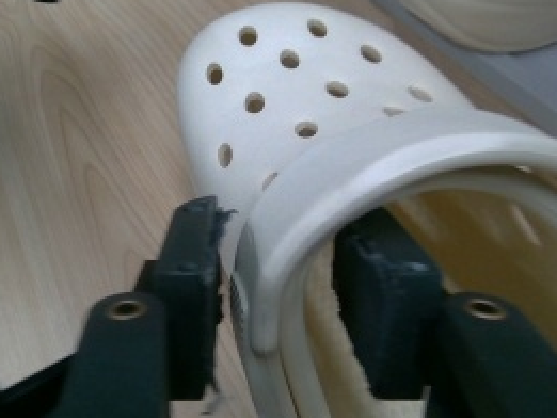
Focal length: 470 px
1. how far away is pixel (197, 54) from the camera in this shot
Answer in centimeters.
17.0 cm
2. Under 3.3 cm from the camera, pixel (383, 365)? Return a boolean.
false
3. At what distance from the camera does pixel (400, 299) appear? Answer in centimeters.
7.4 cm
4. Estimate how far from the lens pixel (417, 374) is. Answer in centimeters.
7.9 cm
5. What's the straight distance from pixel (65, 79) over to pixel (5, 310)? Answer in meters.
0.141 m
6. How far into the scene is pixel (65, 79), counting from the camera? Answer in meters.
0.270 m
